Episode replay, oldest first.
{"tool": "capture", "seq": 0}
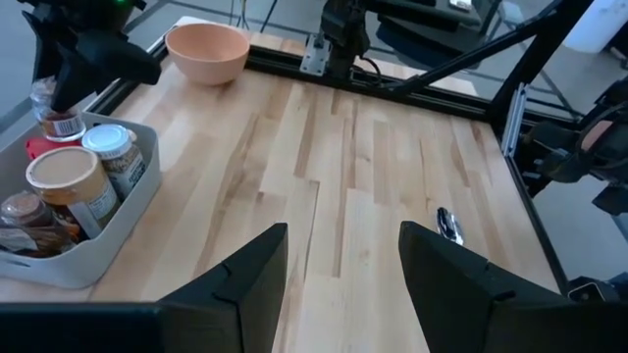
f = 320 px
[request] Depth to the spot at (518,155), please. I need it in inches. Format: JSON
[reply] {"value_in": 29.7}
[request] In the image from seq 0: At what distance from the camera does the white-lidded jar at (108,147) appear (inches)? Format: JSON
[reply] {"value_in": 13.1}
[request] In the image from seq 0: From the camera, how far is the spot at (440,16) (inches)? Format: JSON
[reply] {"value_in": 39.4}
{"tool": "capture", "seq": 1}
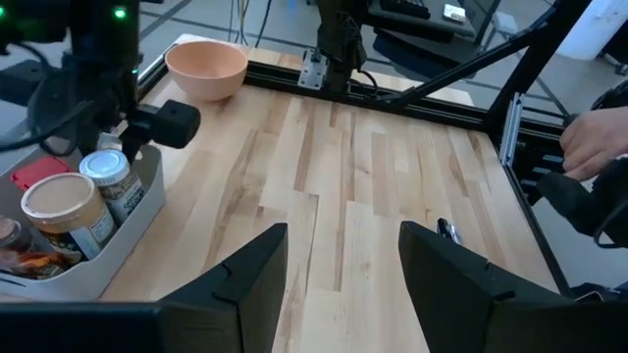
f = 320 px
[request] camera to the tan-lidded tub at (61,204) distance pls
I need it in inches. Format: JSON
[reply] {"value_in": 11.5}
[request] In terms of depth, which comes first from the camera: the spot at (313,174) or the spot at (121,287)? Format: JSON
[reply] {"value": "spot at (121,287)"}
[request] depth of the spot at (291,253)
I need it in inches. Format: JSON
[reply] {"value_in": 16.8}
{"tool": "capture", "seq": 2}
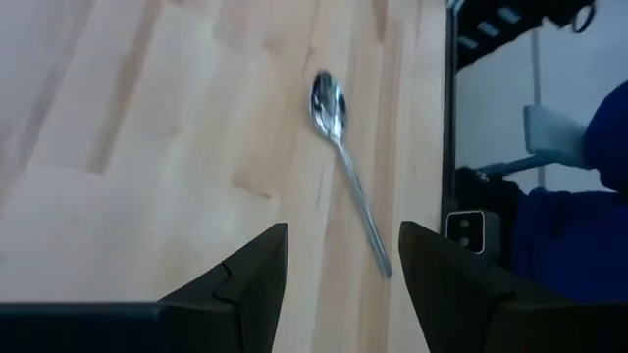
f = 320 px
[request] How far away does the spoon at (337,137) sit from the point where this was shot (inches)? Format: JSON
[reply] {"value_in": 11.9}
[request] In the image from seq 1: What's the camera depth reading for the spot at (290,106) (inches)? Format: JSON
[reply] {"value_in": 26.3}
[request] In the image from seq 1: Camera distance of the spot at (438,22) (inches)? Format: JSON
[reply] {"value_in": 40.0}
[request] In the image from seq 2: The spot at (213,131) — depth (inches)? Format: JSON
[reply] {"value_in": 10.2}
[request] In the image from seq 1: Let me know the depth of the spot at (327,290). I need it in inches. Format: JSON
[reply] {"value_in": 15.7}
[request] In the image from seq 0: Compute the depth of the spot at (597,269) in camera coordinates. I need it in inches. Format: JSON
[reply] {"value_in": 61.9}
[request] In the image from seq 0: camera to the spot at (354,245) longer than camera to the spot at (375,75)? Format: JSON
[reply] {"value": false}
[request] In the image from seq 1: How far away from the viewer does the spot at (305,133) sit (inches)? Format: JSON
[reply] {"value_in": 24.1}
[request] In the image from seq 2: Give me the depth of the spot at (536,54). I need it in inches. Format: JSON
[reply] {"value_in": 86.3}
